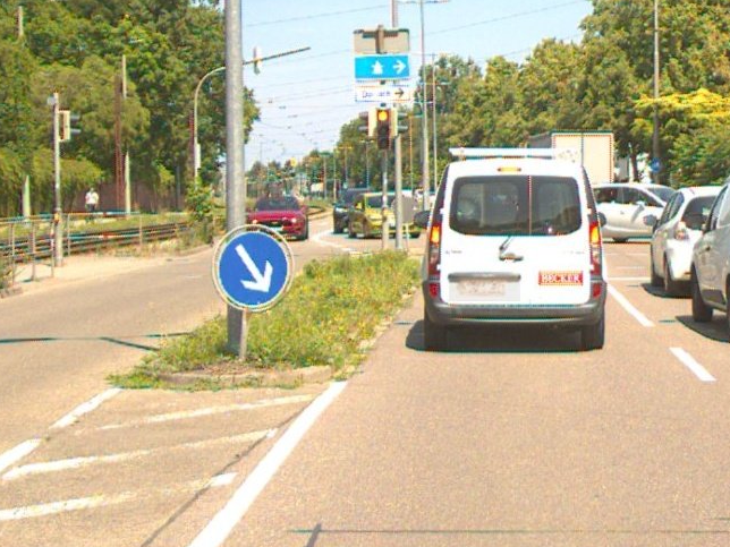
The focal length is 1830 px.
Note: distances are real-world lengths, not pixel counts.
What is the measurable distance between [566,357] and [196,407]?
448 centimetres

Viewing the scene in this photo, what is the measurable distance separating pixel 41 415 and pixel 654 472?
484 centimetres

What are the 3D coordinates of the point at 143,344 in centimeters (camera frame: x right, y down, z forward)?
(-224, 69, 1903)

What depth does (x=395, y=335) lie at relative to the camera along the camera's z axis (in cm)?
1902

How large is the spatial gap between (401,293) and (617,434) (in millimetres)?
13801

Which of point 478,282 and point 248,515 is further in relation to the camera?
point 478,282

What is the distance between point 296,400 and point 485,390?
5.06 ft

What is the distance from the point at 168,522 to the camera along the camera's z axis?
342 inches

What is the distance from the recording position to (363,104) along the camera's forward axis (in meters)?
41.2

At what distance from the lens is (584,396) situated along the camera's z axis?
13.5 meters

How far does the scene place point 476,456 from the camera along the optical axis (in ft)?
34.2

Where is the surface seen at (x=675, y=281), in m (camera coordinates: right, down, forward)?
(4.39, 0.11, 25.66)

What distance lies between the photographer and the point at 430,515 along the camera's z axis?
8582mm

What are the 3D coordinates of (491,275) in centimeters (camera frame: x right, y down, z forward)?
(118, 2, 1713)

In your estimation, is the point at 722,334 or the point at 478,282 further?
the point at 722,334

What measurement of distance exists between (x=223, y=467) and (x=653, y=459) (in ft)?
7.94

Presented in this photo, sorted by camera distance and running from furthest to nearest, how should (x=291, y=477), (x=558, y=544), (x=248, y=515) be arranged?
(x=291, y=477), (x=248, y=515), (x=558, y=544)

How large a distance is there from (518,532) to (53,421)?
530cm

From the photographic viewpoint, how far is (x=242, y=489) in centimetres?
957

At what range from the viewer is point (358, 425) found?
1199 centimetres

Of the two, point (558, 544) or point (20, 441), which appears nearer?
point (558, 544)

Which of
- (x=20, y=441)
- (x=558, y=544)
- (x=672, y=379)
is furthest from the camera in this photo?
(x=672, y=379)

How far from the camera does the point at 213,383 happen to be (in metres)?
14.5
